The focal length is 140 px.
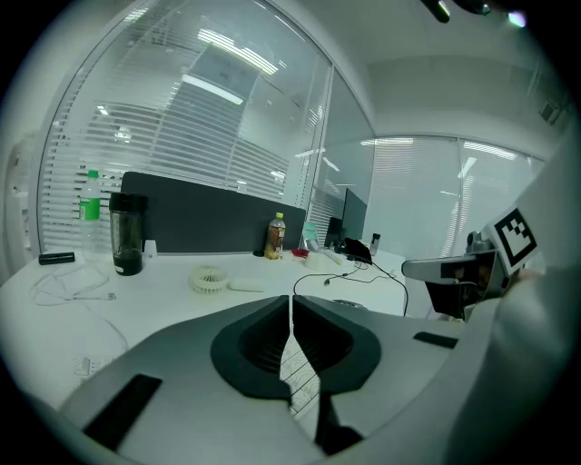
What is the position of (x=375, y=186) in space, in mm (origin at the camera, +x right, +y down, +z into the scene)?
(1208, -625, 1692)

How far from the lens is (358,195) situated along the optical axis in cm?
142.8

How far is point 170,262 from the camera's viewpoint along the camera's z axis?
33.5 cm

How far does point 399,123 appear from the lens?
4.473 feet

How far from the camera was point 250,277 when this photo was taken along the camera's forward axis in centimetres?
39.8

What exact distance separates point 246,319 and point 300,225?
28.48 inches

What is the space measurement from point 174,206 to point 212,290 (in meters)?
0.291

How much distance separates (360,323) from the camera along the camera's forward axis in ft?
0.193

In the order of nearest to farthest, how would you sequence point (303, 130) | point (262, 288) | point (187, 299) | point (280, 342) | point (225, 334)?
1. point (225, 334)
2. point (280, 342)
3. point (187, 299)
4. point (262, 288)
5. point (303, 130)

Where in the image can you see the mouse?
(349, 306)

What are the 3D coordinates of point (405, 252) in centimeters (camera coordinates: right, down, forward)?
(146.9, 26.6, 142.4)

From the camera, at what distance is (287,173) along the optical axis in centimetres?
72.0

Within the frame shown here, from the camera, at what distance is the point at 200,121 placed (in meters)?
0.376

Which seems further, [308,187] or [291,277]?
[308,187]

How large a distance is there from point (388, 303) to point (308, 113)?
1.081 meters

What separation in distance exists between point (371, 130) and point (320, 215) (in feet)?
5.737

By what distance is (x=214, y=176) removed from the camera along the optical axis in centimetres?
47.4

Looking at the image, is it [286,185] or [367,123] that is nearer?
[286,185]
